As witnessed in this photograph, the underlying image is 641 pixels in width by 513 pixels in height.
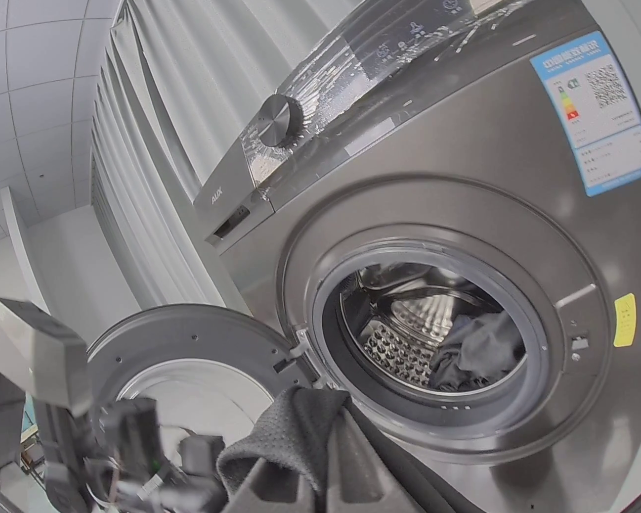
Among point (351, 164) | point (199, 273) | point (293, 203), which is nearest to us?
point (351, 164)

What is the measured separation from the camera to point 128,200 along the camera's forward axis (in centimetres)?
177.3

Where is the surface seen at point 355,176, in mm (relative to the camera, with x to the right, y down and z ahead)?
(36, -81, 254)

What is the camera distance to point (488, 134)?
171 millimetres

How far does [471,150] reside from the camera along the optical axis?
18.5 cm

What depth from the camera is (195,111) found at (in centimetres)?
111.7

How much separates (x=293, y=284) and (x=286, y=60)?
0.899 metres

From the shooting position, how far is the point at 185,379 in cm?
33.0

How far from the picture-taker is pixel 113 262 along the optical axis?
10.529 feet

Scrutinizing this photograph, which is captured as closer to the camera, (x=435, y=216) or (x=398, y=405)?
(x=435, y=216)

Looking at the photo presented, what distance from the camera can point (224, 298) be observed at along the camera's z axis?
4.472ft

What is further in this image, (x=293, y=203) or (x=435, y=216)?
(x=293, y=203)

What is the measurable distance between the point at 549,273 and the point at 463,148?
5.32 inches

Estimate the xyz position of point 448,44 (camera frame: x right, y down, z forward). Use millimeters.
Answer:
(98, -162, 152)

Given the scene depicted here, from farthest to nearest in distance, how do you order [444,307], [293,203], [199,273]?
[199,273] → [444,307] → [293,203]

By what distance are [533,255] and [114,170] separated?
2613mm

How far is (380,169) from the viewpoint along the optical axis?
0.237m

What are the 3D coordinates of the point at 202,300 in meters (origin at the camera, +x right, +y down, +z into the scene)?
(-0.753, 0.279, 1.540)

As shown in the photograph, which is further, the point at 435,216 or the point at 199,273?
the point at 199,273

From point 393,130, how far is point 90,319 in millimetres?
4281

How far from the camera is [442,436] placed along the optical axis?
0.327 meters

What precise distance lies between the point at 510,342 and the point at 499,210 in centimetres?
26.0

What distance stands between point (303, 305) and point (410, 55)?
13.82 inches
